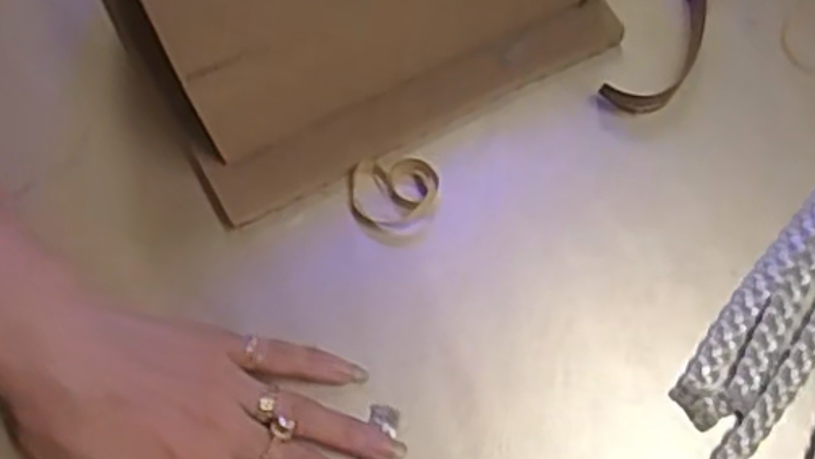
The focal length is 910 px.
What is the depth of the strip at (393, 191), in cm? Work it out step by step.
Opposite edges: (346, 195), (440, 195)
Actual size ≈ 4.2 cm
Size in the image = 440 - 346 = 94 px
Depth = focal length * actual size / size in the image = 910 * 4.2 / 94 = 40.7 cm
